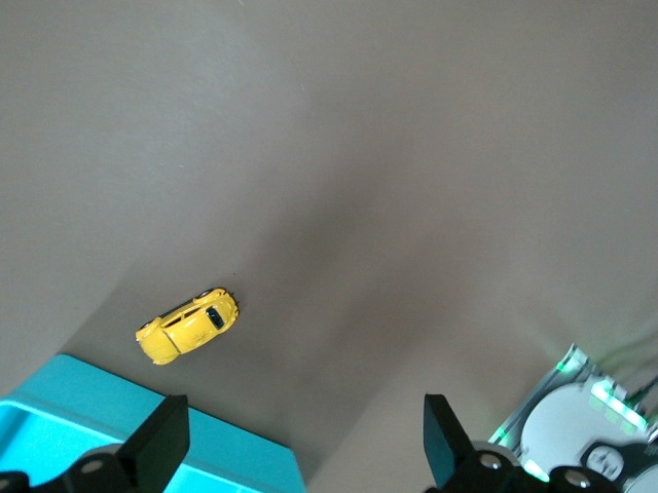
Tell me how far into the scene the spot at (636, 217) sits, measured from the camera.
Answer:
54.9 cm.
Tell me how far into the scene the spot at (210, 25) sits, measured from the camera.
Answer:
37.3 cm.
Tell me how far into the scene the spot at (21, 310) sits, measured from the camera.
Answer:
39.4 cm.
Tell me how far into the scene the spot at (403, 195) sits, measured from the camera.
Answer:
46.0 cm.
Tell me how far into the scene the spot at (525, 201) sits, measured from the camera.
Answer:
50.0 cm.
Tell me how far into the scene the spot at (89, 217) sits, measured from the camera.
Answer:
38.8 cm.
